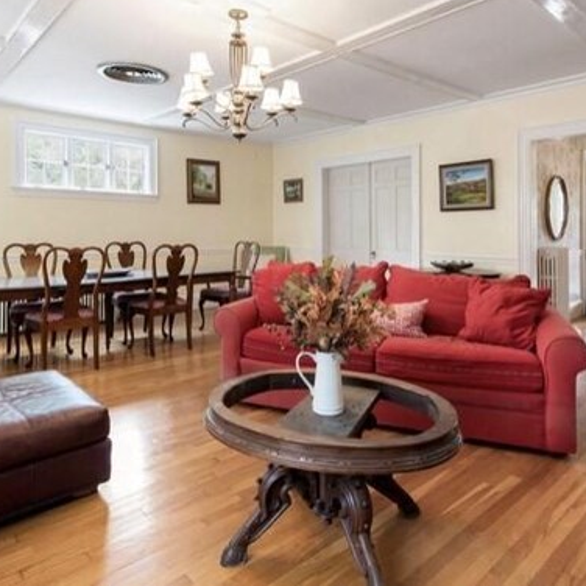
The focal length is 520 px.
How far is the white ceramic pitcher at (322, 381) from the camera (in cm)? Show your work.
Edge pixels: (319, 350), (319, 415)
True size ≈ 23.8 cm
Size in the image = 415 - 350 = 65 px
Depth = focal length × true size / size in the image = 520 × 23.8 / 65 = 190.4 cm
